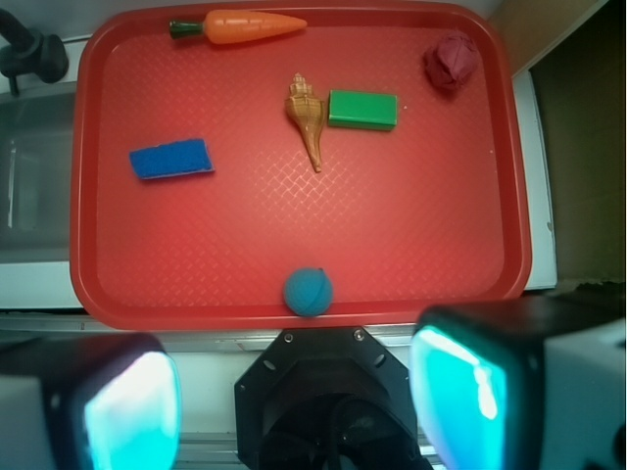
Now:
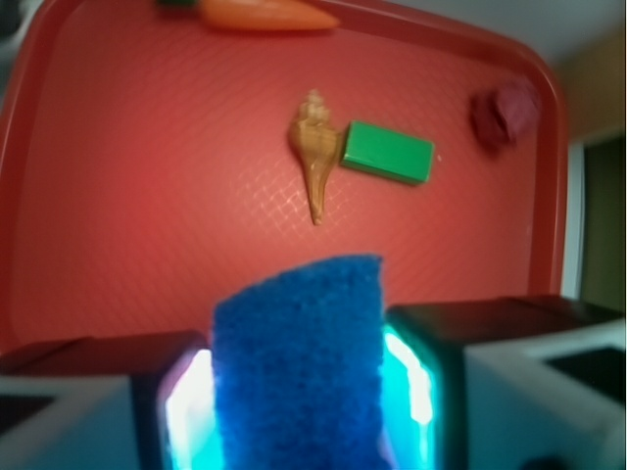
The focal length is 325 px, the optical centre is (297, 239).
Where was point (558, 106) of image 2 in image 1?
[497, 48]
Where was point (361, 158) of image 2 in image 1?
[342, 116]
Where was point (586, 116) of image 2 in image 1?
[520, 50]
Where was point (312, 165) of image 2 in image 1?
[306, 127]
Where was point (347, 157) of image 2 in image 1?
[331, 117]
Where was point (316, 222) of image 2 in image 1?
[317, 170]
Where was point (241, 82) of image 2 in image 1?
[244, 80]
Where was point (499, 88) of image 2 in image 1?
[439, 44]
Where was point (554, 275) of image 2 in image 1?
[519, 180]
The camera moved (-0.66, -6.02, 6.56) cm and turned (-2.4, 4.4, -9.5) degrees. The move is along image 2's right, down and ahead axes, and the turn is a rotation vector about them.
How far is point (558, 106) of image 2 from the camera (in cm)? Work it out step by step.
Same point in image 1: (497, 48)
Lens distortion: too large to triangulate
Estimated depth ≈ 23.7 cm
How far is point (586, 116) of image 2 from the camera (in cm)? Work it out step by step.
Same point in image 1: (520, 50)
Lens distortion: too large to triangulate
Estimated depth ≈ 22.3 cm
